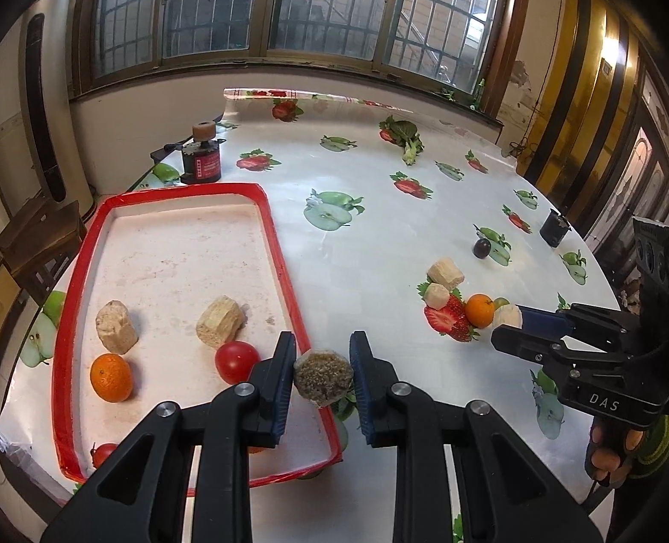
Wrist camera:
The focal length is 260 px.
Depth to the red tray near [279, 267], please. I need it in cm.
22.4 cm.

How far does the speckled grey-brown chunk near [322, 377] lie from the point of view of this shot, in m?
0.102 m.

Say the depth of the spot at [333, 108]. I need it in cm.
54.6 cm.

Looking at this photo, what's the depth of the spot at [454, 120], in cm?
116.9 cm.

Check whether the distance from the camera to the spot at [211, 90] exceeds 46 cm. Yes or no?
Yes.

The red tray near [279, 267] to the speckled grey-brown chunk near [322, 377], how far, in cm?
13.7 cm.

